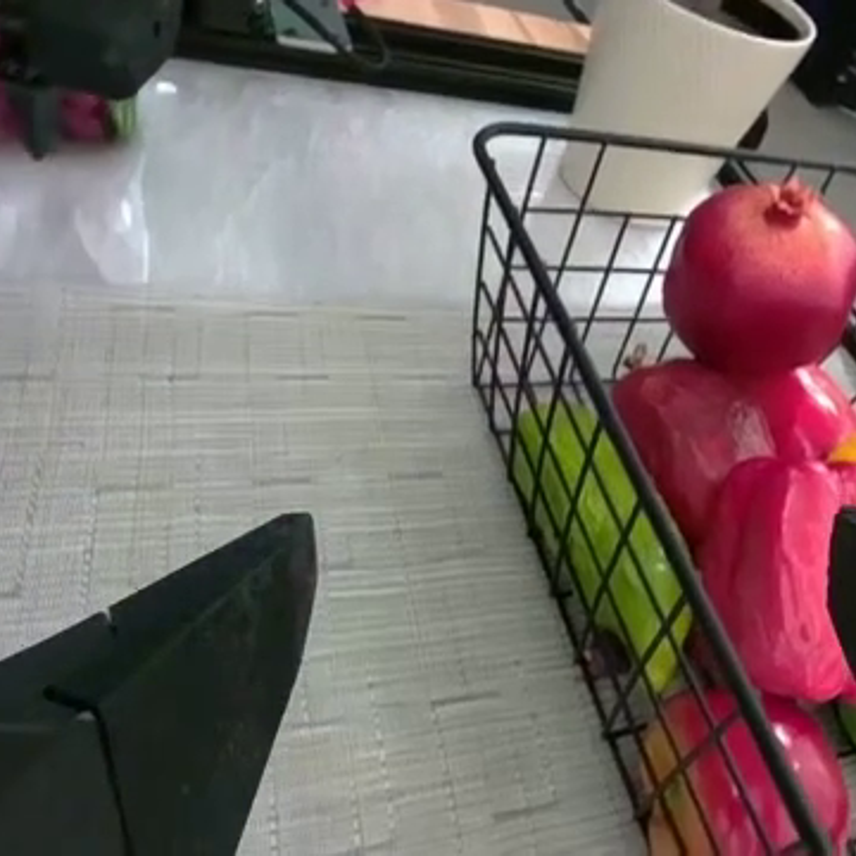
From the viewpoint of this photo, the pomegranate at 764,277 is 295 mm away.
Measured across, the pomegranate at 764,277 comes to 72 mm.
